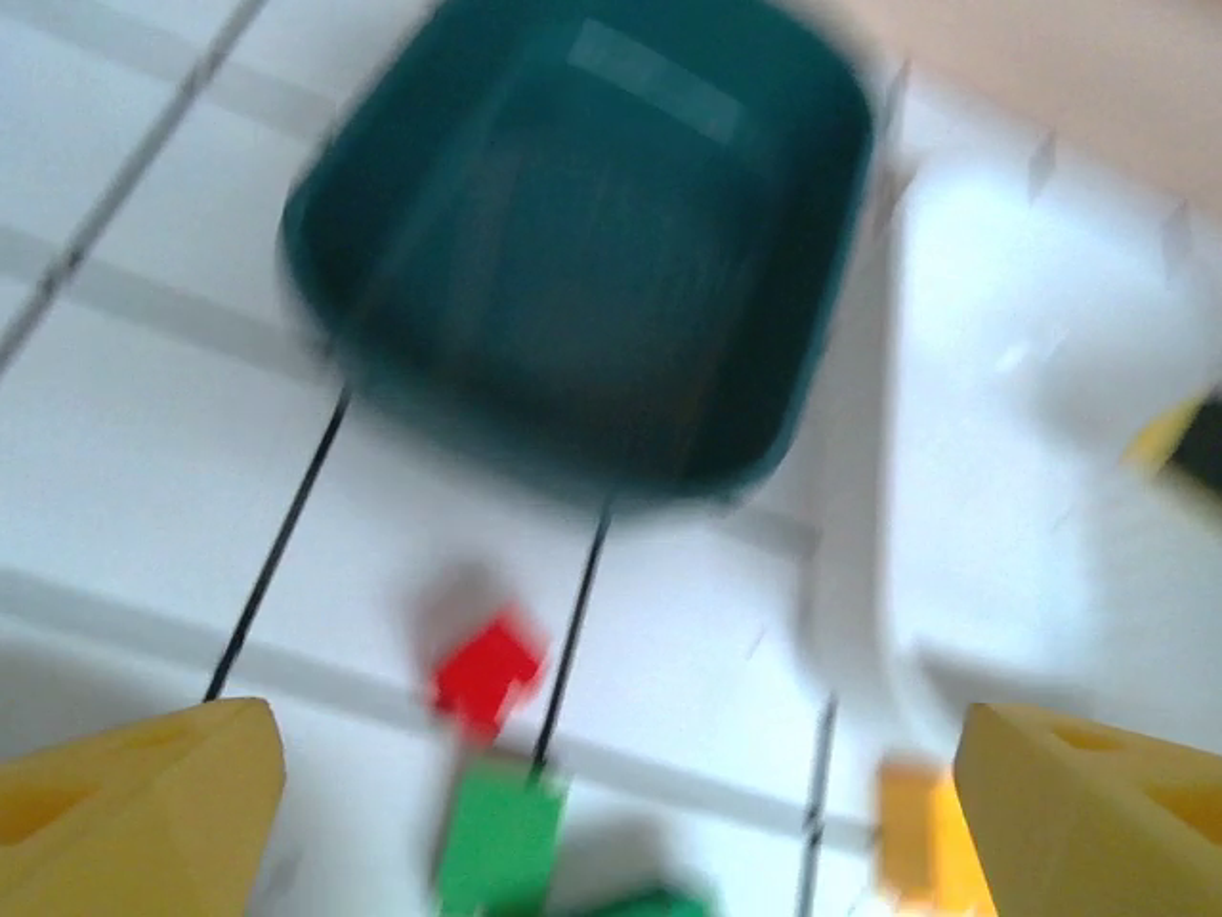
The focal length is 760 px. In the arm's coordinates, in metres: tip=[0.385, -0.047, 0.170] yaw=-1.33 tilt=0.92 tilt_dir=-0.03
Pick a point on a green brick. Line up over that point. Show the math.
Green brick: pixel (503, 831)
Going straight down, the gripper lands at: (444, 771)
Offset right in the image ≈ 0.017 m
Offset up in the image ≈ -0.016 m
Image right, in the arm's axes = (cos(yaw), sin(yaw)) = (cos(-1.33), sin(-1.33)) = (0.238, -0.971)
Image up, in the arm's axes = (-sin(yaw), cos(yaw)) = (0.971, 0.238)
Move = offset right · image right + offset up · image up = 0.017 · (0.238, -0.971) + (-0.016) · (0.971, 0.238) = (-0.011, -0.020) m
Target = tip + move = (0.385, -0.047) + (-0.011, -0.020) = (0.374, -0.067) m
Distance to move = √((-0.011)² + (-0.020)²) = 0.023 m
Lined up to begin with (within 0.02 m)? 0.023 ≥ 0.02, so no
